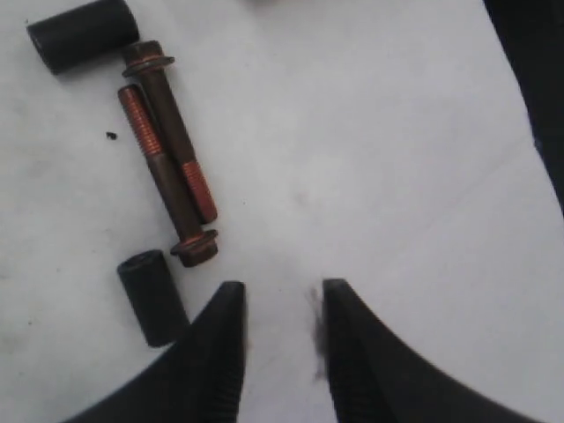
The distance between the camera and the sleeve at (x=154, y=295) comes out to one hundred sixty-four millimetres.
The surface at (x=491, y=342) sits two hundred sixty-nine millimetres from the camera.
In this image, the depth of the surface at (x=298, y=196) is roughly two hundred six millimetres.
The surface at (x=356, y=270) is at a depth of two hundred twenty-three millimetres.
